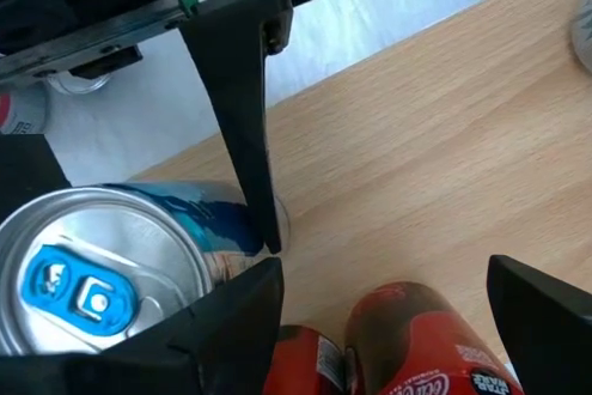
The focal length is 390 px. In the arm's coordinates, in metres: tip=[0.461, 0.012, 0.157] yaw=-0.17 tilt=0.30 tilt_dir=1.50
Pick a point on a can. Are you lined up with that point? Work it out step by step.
Can: at (431, 382)
Where the gripper would land: (372, 236)
Error right in the picture ≈ 0.015 m
Error up in the picture ≈ -0.032 m
Picture right, in the arm's axes = (cos(yaw), sin(yaw)) = (cos(-0.17), sin(-0.17)) = (0.986, -0.169)
Picture up, in the arm's axes = (-sin(yaw), cos(yaw)) = (0.169, 0.986)
Move = error right × picture right + error up × picture up = 0.015 × (0.986, -0.169) + (-0.032) × (0.169, 0.986) = (0.009, -0.034) m
Target = tip + move = (0.461, 0.012) + (0.009, -0.034) = (0.470, -0.022) m
Distance to move = √(0.009² + (-0.034)²) = 0.035 m
Lined up (within 0.02 m)? 0.035 ≥ 0.02, so no
